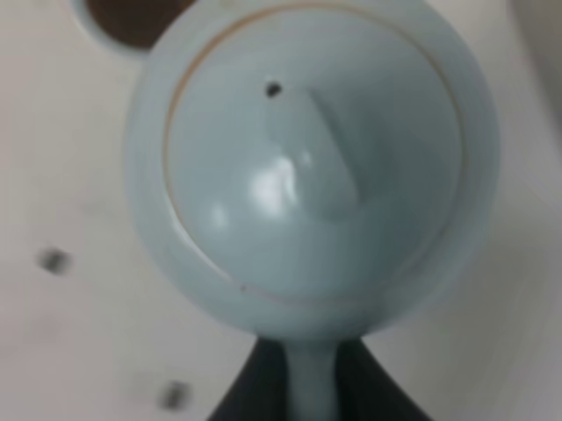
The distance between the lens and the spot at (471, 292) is 31.3 centimeters.
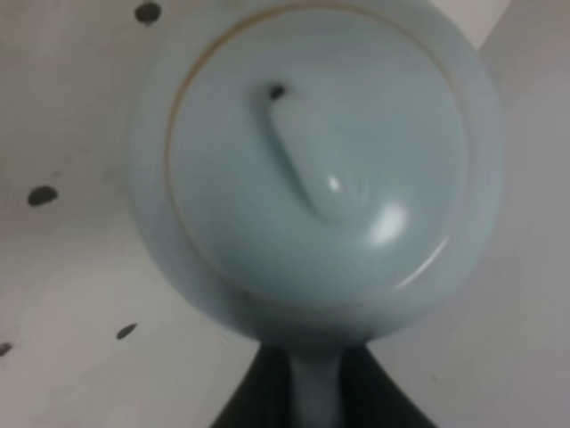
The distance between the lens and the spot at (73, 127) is 19.2 centimeters.
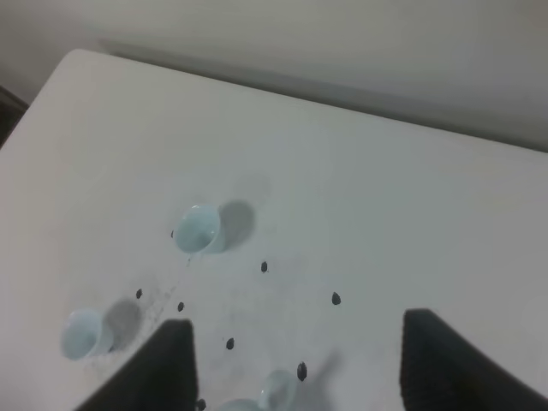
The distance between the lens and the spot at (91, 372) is 57.3 centimeters.
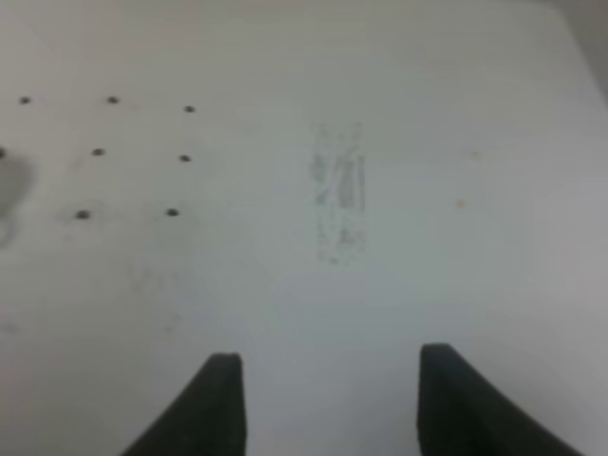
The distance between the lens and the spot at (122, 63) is 58.8 centimeters.
